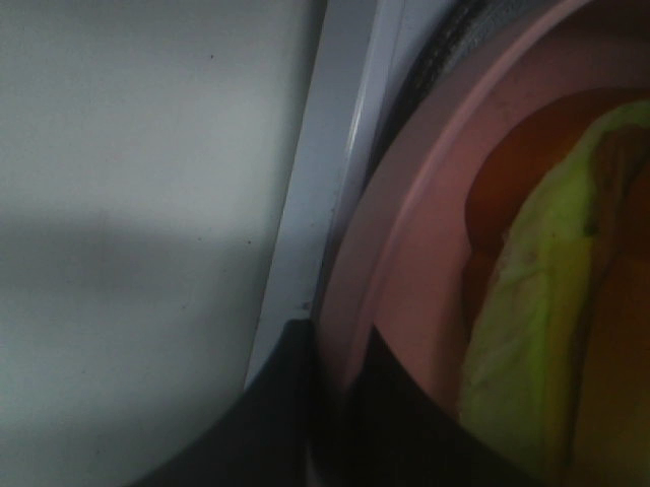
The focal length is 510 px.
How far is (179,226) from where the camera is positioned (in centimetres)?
16.8

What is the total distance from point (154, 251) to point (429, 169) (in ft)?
0.35

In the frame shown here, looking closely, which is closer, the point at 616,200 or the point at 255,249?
the point at 616,200

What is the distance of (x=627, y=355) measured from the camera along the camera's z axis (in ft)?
0.39

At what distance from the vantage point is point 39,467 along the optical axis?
15.6cm

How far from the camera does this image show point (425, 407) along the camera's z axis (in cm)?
7.9

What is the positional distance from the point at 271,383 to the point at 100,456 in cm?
11.1

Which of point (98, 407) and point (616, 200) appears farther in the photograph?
point (98, 407)

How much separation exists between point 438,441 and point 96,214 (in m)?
0.12

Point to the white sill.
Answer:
(325, 203)

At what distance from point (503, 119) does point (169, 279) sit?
114mm

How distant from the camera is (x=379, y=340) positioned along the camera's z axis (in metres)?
0.10

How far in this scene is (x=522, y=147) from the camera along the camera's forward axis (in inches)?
5.25

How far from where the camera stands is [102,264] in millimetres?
157

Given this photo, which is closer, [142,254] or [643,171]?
[643,171]

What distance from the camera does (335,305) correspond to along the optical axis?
0.10m

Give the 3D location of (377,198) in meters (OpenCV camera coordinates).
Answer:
(0.010, -0.005, 0.101)

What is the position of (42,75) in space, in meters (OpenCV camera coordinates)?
(-0.078, -0.041, 0.142)
